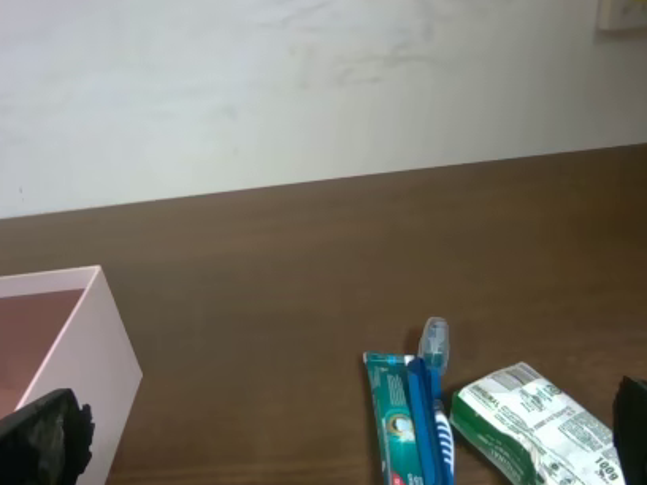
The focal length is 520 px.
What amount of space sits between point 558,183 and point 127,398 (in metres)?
0.473

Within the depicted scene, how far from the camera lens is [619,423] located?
9.2cm

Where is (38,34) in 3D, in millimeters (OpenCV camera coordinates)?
(-297, -218, 530)

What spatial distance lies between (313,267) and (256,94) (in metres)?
0.228

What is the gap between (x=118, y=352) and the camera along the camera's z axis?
0.327 meters

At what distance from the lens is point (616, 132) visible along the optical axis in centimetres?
61.5

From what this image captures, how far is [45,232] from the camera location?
585 mm

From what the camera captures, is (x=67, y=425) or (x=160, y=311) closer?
(x=67, y=425)

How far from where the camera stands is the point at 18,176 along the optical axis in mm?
607

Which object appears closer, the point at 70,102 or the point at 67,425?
the point at 67,425

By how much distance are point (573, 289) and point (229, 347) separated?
265mm

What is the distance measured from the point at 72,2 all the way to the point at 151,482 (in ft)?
1.543

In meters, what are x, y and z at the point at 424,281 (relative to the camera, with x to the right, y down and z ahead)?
(0.084, 0.032, 0.427)

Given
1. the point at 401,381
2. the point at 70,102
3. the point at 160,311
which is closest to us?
the point at 401,381

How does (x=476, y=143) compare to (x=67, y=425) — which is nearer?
(x=67, y=425)

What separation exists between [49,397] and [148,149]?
21.70 inches

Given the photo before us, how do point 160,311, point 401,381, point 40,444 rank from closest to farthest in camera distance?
point 40,444 < point 401,381 < point 160,311

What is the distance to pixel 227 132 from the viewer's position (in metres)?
0.592

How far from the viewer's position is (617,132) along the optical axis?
61.6 centimetres

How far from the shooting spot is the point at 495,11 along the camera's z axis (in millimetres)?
539

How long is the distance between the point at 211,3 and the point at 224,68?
66 millimetres

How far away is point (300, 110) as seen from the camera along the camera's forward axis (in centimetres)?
58.3

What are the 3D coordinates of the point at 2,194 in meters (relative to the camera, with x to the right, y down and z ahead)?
(-0.386, -0.058, 0.618)
